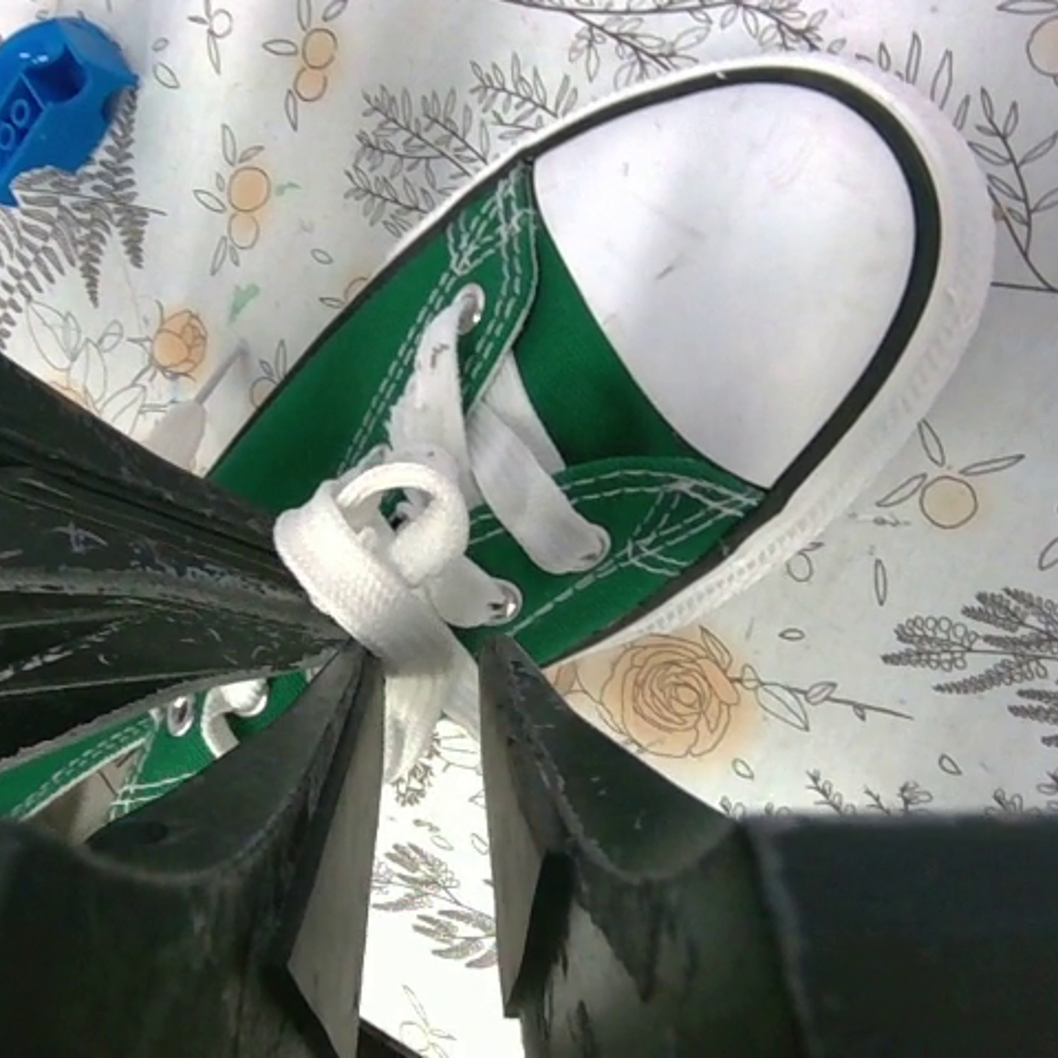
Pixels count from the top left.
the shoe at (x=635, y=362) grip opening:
11.6 cm.
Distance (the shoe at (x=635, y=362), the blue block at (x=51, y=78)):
18.4 cm.
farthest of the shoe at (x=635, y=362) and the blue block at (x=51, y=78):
The blue block.
